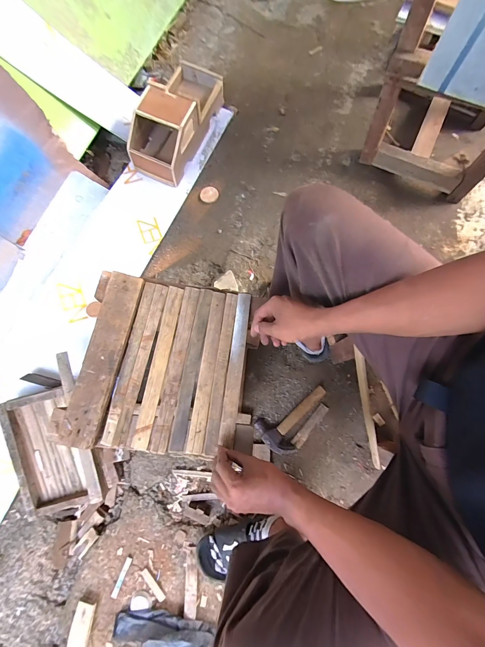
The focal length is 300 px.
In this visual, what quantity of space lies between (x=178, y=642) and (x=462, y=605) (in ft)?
2.356

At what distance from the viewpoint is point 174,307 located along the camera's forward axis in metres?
0.571

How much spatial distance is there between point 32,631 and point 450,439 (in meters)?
1.068

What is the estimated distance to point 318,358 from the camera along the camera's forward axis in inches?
33.71

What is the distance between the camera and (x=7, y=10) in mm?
798

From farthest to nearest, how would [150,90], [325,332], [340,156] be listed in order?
[340,156] → [150,90] → [325,332]

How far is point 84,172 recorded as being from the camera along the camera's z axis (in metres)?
0.974

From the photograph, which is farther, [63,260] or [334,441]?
[63,260]

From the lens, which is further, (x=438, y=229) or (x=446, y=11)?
(x=438, y=229)

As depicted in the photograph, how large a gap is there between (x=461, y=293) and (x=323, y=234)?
0.597 feet

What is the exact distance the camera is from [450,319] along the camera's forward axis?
35.4cm

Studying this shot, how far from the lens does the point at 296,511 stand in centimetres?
40.6

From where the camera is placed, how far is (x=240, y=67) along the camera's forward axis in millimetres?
1143

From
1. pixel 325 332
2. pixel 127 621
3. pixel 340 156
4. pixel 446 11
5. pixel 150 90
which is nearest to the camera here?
pixel 325 332

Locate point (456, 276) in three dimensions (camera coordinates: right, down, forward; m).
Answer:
(0.247, -0.054, 0.343)

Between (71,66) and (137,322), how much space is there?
3.063 feet

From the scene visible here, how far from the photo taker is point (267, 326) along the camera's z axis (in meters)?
0.498

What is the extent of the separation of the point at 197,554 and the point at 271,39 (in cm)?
174.7

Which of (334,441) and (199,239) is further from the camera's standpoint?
(199,239)

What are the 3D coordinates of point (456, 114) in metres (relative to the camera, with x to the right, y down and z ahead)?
(0.701, -0.681, 0.971)

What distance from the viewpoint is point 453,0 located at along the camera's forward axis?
0.643 metres

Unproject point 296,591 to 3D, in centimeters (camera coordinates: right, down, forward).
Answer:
(6.3, 31.2, 34.6)

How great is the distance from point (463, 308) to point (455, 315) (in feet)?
0.041
